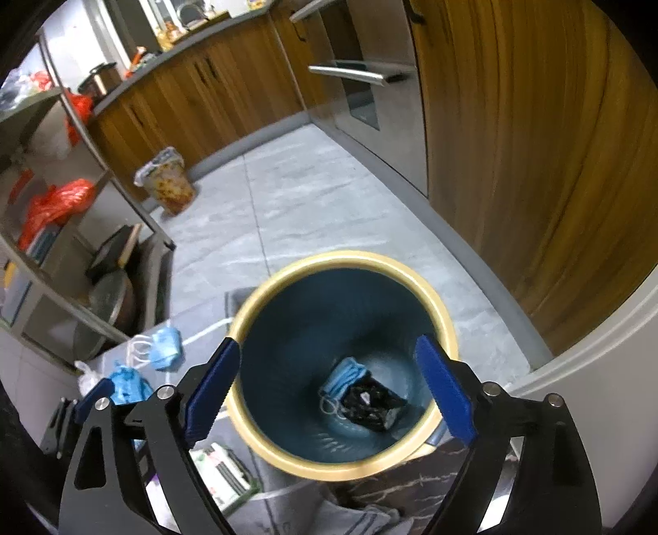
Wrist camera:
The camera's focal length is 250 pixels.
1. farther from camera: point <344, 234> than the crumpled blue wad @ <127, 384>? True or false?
true
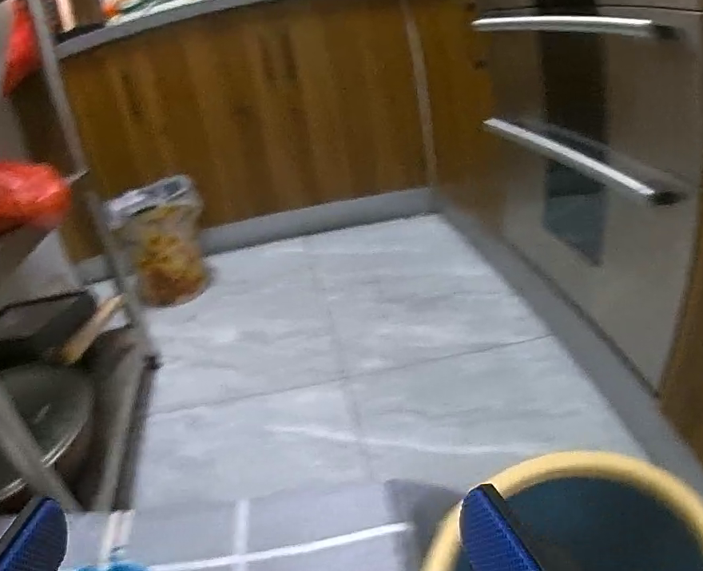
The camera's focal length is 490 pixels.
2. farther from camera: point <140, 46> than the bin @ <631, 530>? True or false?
true
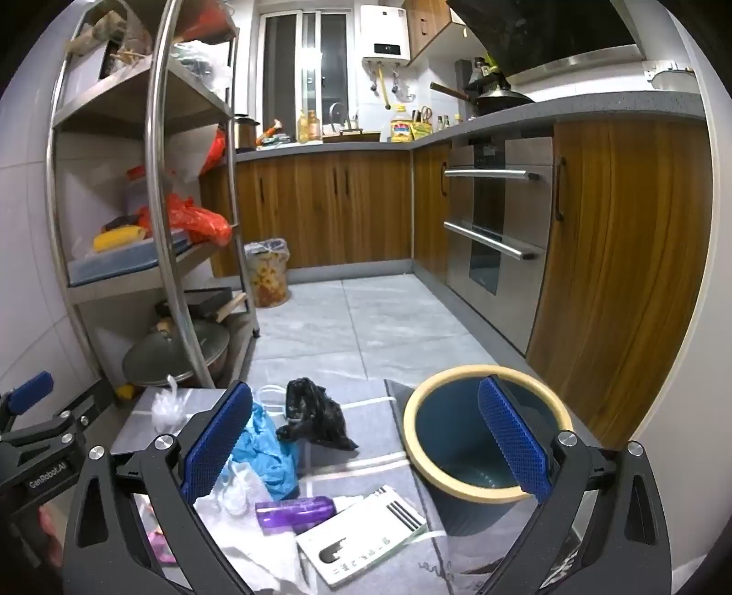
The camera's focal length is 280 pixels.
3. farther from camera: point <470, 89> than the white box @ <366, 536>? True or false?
true
